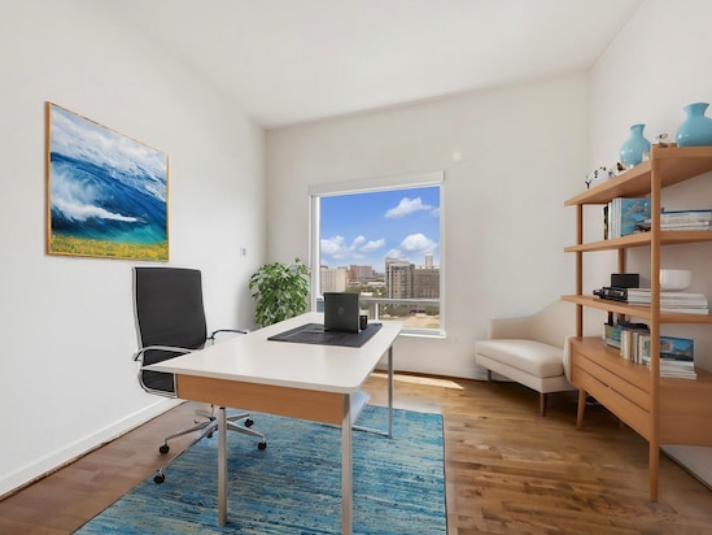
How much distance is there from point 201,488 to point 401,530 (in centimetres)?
105

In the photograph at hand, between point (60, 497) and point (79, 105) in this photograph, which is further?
point (79, 105)

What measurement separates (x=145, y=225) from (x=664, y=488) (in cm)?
367

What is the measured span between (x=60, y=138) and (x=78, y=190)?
297 millimetres

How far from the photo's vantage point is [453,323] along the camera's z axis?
319 cm

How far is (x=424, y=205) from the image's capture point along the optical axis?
11.1ft

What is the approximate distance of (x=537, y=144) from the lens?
2.89 m

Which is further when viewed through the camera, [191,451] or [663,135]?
[191,451]

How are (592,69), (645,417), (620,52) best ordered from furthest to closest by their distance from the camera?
(592,69) → (620,52) → (645,417)

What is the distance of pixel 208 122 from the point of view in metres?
2.99

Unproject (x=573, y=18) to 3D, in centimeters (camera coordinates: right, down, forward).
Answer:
(157, -178, 211)

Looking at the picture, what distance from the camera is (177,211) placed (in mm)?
2666

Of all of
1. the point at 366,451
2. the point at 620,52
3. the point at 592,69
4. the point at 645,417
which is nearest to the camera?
the point at 645,417

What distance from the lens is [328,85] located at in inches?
116

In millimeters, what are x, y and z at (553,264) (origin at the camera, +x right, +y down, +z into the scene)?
(1937, -33, 2862)

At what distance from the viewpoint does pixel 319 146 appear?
369 centimetres

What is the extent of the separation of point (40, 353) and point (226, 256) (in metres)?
1.65

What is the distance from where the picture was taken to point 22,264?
1.69 m

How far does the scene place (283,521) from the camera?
1.38m

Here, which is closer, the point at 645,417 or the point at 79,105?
the point at 645,417

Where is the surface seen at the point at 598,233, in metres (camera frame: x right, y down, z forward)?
(2.08, -0.29, 2.49)

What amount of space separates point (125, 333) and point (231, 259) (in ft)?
4.16

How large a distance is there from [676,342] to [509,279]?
1.51m
